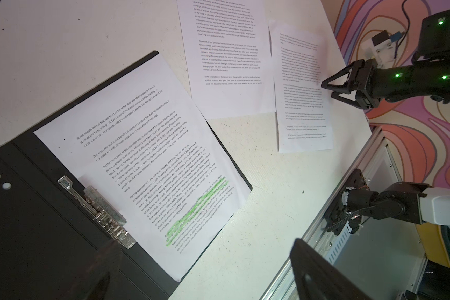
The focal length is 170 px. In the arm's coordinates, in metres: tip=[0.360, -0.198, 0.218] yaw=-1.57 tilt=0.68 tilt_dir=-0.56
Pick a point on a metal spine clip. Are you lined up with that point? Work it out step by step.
Metal spine clip: pixel (107, 216)
Going straight down, the gripper lands at: (150, 198)
Error right in the picture ≈ -0.061 m
Error up in the picture ≈ -0.019 m
Picture right, in the arm's axes = (cos(yaw), sin(yaw)) = (cos(-1.57), sin(-1.57)) = (0.001, -1.000)
Picture up, in the arm's axes = (-sin(yaw), cos(yaw)) = (1.000, 0.001)
Move = error right × picture right + error up × picture up = -0.061 × (0.001, -1.000) + (-0.019) × (1.000, 0.001) = (-0.019, 0.061) m
New position = tip + move = (0.360, -0.198) + (-0.019, 0.061) = (0.341, -0.137) m
Distance to move = √((-0.019)² + 0.061²) = 0.064 m
Lined up (within 0.02 m)? 0.064 ≥ 0.02, so no
